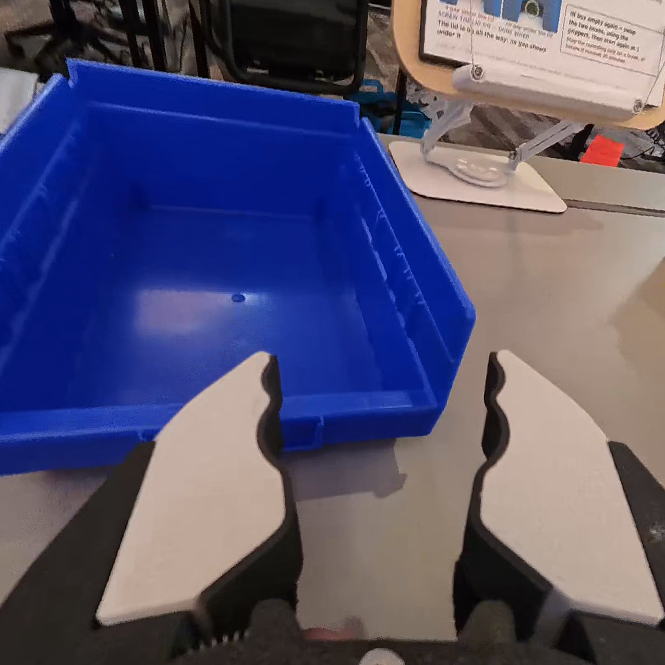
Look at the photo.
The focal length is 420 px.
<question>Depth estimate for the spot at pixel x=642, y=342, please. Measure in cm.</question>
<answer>It's roughly 35.2 cm from the lens.</answer>
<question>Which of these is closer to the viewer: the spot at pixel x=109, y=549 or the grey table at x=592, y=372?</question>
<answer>the spot at pixel x=109, y=549</answer>
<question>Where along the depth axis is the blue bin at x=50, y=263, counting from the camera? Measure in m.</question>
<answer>The depth is 0.261 m.</answer>
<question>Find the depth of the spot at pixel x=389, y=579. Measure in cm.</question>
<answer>About 18.9 cm.</answer>
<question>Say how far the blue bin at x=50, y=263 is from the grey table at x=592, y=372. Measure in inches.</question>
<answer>Just about 14.7 in.</answer>
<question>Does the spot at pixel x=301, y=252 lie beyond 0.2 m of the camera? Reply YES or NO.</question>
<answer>YES</answer>
